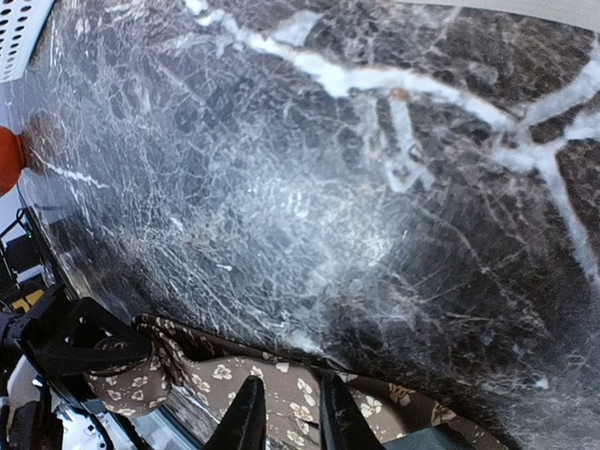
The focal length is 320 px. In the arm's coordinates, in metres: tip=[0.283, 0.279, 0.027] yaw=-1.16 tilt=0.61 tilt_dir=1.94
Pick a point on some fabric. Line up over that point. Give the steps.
Fabric: at (192, 360)
Where the gripper would land: (318, 359)
Gap right in the image ≈ -0.080 m
Gap up in the image ≈ -0.053 m
Image right, in the arm's axes = (cos(yaw), sin(yaw)) = (cos(-1.16), sin(-1.16)) = (0.399, -0.917)
Image up, in the arm's axes = (-sin(yaw), cos(yaw)) = (0.917, 0.399)
Move = gap right × image right + gap up × image up = -0.080 × (0.399, -0.917) + (-0.053) × (0.917, 0.399) = (-0.081, 0.052) m
Target = tip + move = (0.283, 0.279) + (-0.081, 0.052) = (0.202, 0.331) m
Distance to move = √((-0.081)² + 0.052²) = 0.096 m
Lined up before the move (within 0.02 m)? 0.096 ≥ 0.02, so no
